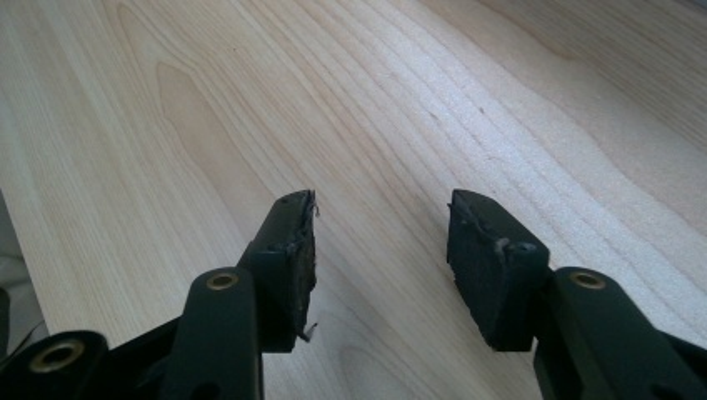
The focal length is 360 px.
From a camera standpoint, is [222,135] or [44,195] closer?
[222,135]

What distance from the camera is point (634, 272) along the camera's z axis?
0.358 ft

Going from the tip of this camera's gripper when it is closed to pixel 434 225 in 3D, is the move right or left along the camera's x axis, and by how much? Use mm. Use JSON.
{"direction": "right", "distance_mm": 21}

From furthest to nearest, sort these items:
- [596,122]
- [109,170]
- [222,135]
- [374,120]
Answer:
[109,170] → [222,135] → [374,120] → [596,122]

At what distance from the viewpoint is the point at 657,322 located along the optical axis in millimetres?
105

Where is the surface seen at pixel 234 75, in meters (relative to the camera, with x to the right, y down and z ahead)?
(-0.057, -0.060, 0.175)

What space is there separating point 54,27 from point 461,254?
0.288 meters

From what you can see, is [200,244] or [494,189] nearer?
[494,189]

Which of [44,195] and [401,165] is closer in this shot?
[401,165]

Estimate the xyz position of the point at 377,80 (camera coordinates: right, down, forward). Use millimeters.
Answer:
(10, -49, 150)

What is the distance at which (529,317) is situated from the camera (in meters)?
0.074

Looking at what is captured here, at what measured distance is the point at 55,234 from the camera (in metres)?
0.194

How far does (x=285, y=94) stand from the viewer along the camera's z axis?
0.163 m

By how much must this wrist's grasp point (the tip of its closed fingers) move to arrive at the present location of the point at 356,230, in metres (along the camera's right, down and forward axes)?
(-0.008, 0.005, 0.027)

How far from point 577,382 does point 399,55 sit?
128 mm

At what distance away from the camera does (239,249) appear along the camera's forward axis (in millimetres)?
155

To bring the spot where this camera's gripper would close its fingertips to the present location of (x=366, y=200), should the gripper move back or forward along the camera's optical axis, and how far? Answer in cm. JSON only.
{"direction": "forward", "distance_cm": 2.9}

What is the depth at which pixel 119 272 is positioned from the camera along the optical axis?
0.175 m

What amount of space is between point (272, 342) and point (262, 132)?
0.108 metres

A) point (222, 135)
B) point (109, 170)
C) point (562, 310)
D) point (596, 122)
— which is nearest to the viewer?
point (562, 310)

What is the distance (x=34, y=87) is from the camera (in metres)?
0.225

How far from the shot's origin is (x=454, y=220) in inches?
3.72

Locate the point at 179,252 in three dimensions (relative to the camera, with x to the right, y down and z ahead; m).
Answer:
(-0.079, 0.024, 0.165)

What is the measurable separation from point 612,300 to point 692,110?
92 mm

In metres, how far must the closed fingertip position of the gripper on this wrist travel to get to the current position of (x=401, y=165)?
0.035

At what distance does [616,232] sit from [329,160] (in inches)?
4.04

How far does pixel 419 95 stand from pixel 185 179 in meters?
0.114
